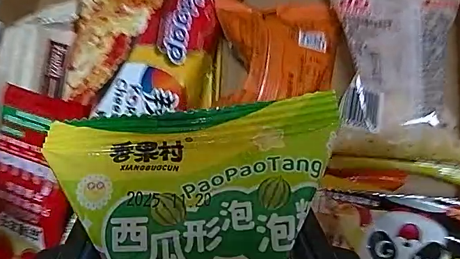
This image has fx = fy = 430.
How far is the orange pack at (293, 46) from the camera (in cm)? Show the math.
Actual size ≈ 6.1 cm
Edges: (234, 49), (336, 44)
Size in pixels = √((336 - 234)² + (49 - 44)²) = 102 px
Distance = focal length × actual size / size in pixels = 430 × 6.1 / 102 = 25.7 cm
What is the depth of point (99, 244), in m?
0.090
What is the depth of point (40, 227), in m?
0.239
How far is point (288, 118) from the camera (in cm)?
9.3
